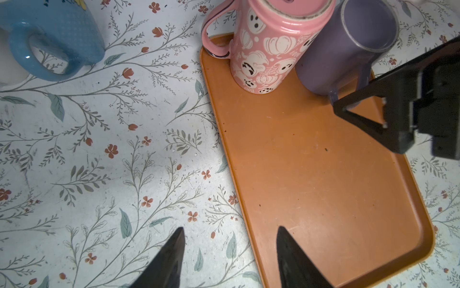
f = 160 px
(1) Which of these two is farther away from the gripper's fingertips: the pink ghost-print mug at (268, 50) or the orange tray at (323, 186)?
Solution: The orange tray
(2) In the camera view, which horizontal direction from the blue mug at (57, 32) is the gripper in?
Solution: Right
